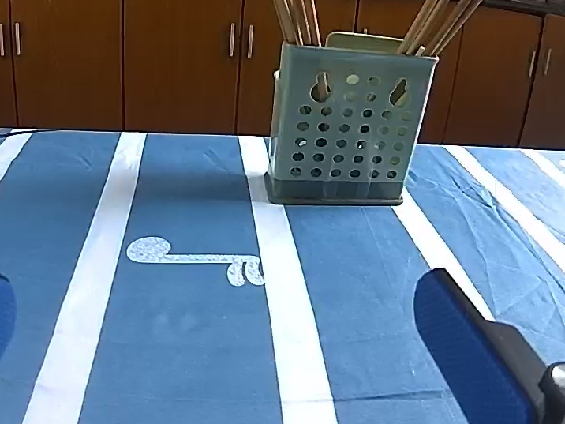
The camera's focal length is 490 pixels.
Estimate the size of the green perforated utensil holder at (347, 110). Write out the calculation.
Physical size ≈ 15.8 cm
Edges: (343, 203), (359, 34)
Size in pixels = √((359 − 343)² + (203 − 34)²) = 170 px
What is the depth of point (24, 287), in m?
0.303
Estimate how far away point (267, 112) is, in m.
1.653
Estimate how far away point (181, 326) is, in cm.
28.4
